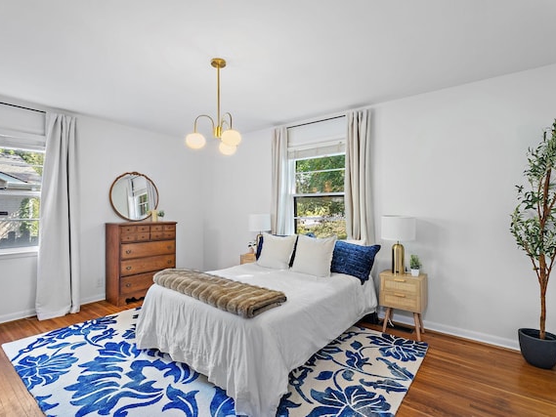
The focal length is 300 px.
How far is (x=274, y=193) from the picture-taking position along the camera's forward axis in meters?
4.60

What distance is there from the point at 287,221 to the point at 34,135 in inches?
139

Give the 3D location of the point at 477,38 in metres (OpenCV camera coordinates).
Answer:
(1.54, -1.32, 2.36)

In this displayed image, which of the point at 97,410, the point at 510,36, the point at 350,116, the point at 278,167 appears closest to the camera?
the point at 97,410

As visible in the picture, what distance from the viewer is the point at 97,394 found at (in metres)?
2.13

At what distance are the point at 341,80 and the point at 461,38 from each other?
1074 millimetres

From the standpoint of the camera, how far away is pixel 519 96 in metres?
2.95

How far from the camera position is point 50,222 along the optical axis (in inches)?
146

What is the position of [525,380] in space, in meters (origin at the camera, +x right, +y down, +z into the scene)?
(1.94, 1.35, 2.41)

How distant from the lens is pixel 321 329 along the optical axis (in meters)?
2.57

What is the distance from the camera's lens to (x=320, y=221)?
439 centimetres

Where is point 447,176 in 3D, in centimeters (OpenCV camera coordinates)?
(183, -35, 330)

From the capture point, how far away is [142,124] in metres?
4.57

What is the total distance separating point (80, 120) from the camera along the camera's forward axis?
13.4 ft

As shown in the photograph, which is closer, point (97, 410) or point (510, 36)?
point (97, 410)

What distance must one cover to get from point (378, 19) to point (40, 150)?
4.13 meters

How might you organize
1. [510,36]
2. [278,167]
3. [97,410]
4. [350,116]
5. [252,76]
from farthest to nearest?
[278,167]
[350,116]
[252,76]
[510,36]
[97,410]

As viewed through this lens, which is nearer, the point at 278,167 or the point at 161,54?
the point at 161,54

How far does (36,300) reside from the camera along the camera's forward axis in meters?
3.61

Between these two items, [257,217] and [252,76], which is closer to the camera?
[252,76]

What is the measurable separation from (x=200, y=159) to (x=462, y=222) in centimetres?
443

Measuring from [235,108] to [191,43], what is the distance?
1.54m

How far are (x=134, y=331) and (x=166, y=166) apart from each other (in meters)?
2.89
